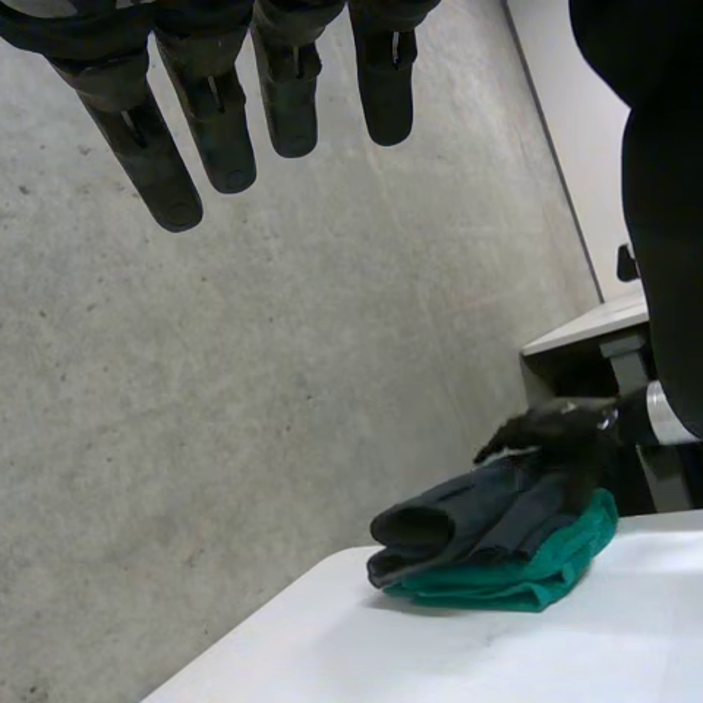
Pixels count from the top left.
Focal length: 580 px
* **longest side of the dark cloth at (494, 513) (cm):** 23.8
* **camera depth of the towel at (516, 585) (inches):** 21.1
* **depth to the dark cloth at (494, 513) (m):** 0.569
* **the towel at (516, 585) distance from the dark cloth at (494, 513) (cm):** 6.9
